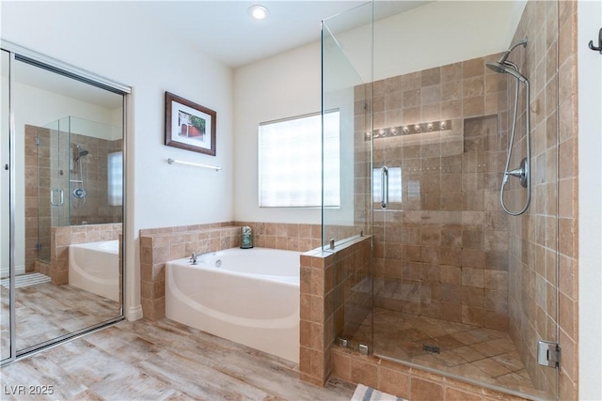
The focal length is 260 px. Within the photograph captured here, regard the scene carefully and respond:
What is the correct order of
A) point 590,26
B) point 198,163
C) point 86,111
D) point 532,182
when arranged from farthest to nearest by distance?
point 198,163 > point 86,111 > point 532,182 > point 590,26

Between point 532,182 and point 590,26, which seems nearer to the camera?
point 590,26

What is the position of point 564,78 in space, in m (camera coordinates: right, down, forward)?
(1.11, -0.52, 1.10)

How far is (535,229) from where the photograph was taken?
4.64 feet

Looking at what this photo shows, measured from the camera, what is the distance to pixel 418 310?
7.38ft

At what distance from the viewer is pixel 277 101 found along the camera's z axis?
298cm

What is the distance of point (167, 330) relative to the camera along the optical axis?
6.75ft

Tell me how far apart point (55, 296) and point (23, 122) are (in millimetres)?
1257

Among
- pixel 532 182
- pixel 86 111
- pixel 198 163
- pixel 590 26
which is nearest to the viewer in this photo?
pixel 590 26

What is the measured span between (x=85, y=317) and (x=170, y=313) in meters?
0.62

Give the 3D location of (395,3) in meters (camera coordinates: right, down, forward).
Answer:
(0.83, -1.72, 2.28)

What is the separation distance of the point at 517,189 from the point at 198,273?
2378 mm

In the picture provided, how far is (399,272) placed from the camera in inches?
92.0

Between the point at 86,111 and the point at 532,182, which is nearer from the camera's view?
the point at 532,182

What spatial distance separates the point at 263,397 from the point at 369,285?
3.79 ft

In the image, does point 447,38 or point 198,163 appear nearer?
point 447,38

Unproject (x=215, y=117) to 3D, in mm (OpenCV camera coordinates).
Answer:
(-985, -957, 3021)

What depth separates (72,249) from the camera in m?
2.04

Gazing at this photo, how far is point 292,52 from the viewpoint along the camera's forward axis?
2885mm

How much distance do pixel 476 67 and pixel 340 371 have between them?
242cm

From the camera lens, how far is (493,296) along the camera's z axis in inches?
79.0

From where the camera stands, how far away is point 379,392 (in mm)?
1369

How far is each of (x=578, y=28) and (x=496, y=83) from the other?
43.3 inches
